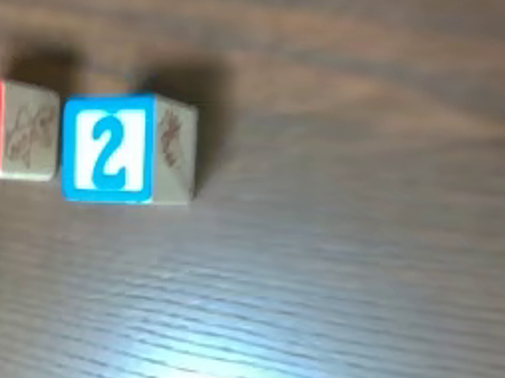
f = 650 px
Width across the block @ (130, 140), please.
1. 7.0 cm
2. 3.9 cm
2

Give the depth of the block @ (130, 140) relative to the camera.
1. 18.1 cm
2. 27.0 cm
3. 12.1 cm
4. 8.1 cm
1

